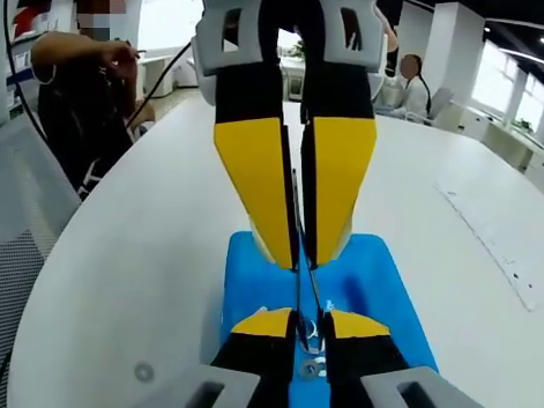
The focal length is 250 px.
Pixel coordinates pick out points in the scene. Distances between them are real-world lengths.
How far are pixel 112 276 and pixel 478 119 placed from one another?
3428mm

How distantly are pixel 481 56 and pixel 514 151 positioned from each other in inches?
93.23

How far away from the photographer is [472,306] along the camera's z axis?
0.574 feet

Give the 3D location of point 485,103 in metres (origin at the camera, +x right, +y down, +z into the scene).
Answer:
(4.040, -1.999, 3.074)

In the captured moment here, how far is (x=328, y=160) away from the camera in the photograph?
70mm

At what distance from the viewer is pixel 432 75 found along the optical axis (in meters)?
2.955

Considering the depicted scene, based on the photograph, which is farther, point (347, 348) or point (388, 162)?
point (388, 162)

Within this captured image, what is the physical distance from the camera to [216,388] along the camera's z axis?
50 millimetres

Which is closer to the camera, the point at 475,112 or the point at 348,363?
the point at 348,363

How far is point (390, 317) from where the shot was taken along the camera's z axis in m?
0.147

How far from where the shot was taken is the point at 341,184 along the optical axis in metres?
0.070

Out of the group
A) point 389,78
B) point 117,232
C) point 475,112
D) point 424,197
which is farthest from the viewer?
point 475,112

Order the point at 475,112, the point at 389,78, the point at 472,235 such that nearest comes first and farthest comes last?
1. the point at 472,235
2. the point at 389,78
3. the point at 475,112

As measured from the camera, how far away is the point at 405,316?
132mm

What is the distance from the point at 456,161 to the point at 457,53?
383.5 centimetres

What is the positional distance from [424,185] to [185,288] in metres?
0.400

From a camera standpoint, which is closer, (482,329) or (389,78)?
(482,329)

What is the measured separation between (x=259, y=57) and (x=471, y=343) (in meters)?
0.270

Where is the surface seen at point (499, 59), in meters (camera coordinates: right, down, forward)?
(4.305, -2.926, 2.545)

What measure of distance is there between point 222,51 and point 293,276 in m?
0.179

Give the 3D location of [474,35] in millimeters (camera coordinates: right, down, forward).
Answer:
(3115, -2806, 2191)

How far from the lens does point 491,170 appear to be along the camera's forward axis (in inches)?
19.52

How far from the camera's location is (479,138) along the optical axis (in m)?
2.026
